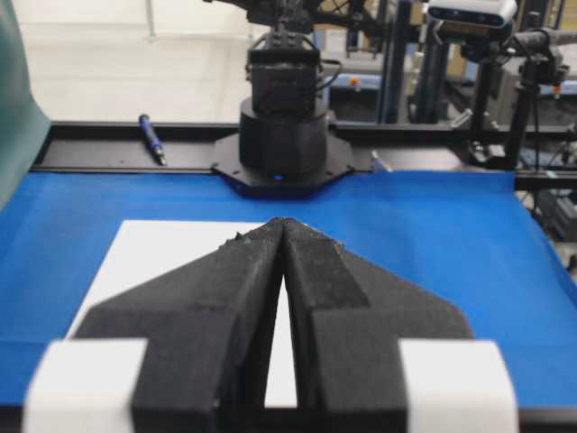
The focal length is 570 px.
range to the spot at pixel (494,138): 91 centimeters
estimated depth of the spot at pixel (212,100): 321 centimeters
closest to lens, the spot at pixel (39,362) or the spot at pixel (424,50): the spot at pixel (39,362)
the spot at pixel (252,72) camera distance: 73 centimeters
